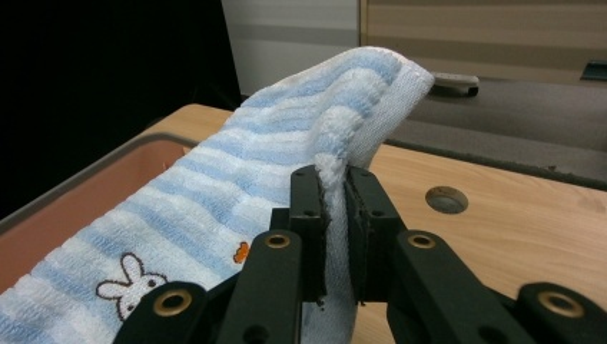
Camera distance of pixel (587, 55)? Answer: 101.4 cm
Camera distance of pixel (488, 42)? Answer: 112.6 cm
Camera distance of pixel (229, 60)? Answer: 145.2 cm
